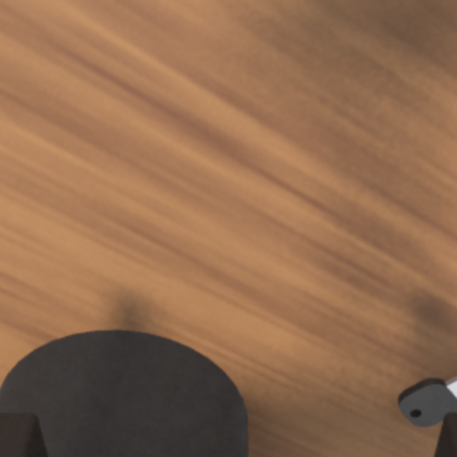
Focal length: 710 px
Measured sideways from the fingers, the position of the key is 69 millimetres to the right.
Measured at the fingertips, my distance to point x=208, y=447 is 56 millimetres.
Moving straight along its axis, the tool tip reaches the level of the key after 65 millimetres.
